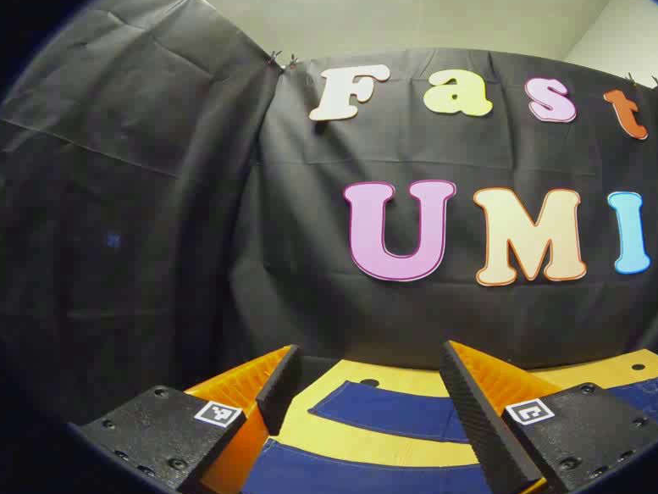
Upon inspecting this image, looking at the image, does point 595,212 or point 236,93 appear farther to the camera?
point 236,93

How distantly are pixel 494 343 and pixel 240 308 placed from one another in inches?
32.05

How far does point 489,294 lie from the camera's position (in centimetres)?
61.7

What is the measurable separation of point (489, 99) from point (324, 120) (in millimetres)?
620

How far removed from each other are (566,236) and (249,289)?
3.312ft

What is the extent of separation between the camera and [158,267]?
2.059 ft

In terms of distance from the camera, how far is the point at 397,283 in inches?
28.64

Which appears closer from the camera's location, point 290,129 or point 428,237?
point 428,237

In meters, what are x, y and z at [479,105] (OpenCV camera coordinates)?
(0.505, -0.560, 0.711)

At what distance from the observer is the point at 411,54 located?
0.877 m

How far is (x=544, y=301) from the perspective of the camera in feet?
1.782

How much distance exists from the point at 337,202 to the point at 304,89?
0.654 metres

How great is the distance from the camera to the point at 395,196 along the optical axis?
756 mm

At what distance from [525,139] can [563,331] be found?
688 mm

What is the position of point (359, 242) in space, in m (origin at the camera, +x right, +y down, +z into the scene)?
(0.088, -0.014, 0.782)

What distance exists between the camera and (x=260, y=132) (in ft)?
3.196

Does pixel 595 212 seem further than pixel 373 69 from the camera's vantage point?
No

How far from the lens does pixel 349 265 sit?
78.1 cm

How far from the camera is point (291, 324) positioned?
86.8cm

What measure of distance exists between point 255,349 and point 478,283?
0.776m

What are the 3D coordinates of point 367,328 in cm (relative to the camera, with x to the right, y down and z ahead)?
(10.5, 27.2, 75.7)
